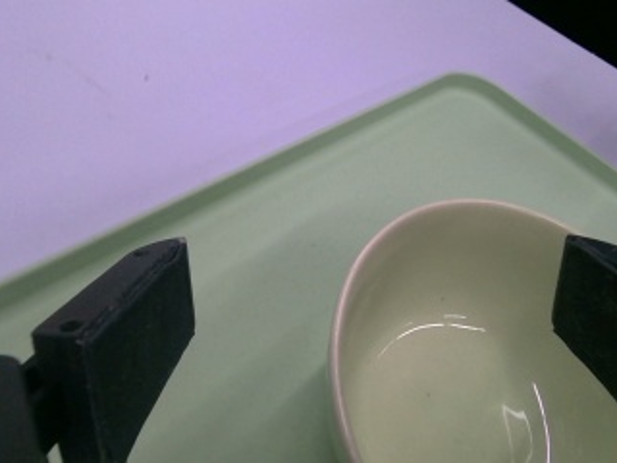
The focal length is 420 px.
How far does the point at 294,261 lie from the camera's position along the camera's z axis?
187 millimetres

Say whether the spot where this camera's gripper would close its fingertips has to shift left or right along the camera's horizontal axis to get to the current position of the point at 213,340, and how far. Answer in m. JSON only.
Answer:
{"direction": "left", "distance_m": 0.052}

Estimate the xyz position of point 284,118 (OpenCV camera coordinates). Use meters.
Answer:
(-0.014, -0.066, 0.246)

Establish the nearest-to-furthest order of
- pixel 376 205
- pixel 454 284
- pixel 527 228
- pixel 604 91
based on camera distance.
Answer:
pixel 527 228 < pixel 454 284 < pixel 376 205 < pixel 604 91

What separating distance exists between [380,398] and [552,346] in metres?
0.072

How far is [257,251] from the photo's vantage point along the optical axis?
18.6 cm

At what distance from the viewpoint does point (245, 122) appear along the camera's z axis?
0.776 ft

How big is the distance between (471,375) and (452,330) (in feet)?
0.062

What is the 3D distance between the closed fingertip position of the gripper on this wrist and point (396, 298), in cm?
5.7

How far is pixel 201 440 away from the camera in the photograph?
0.138 metres

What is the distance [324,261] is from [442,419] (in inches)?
3.14

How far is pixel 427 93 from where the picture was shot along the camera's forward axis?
0.931 feet

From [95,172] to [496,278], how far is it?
181 millimetres

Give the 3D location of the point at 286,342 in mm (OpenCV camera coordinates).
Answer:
(-8, 43, 164)

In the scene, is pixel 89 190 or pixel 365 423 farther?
pixel 89 190

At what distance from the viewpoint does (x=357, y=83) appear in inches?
11.18

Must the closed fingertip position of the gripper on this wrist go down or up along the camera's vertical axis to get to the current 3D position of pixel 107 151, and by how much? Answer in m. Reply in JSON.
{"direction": "up", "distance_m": 0.045}

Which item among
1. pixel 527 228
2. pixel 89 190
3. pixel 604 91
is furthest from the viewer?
pixel 604 91

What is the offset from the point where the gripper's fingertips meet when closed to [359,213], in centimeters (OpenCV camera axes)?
(1.0, -1.6, 10.0)

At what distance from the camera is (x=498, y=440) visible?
0.499ft

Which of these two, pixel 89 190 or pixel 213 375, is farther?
pixel 89 190

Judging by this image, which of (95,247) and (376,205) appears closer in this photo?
(95,247)

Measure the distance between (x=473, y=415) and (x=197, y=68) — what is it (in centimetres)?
23.6

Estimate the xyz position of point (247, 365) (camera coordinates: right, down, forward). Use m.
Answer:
(-0.022, 0.050, 0.156)

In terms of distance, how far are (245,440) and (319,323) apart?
0.052 m

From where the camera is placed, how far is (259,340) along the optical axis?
16.2 centimetres

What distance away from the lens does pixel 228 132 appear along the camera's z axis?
0.750 feet
